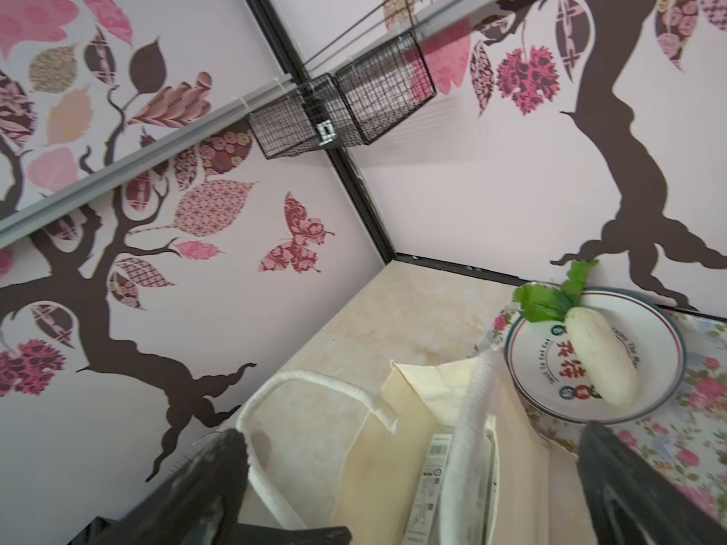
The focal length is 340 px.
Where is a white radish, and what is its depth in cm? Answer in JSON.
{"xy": [598, 347], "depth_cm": 38.6}
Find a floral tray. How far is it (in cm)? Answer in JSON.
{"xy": [692, 438], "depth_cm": 32.6}
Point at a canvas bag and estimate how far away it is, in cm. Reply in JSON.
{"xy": [449, 392], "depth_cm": 35.2}
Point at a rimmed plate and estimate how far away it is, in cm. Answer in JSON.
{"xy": [551, 379], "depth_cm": 42.7}
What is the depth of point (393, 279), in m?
0.800
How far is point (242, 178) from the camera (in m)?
0.694
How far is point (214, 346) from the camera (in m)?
0.692
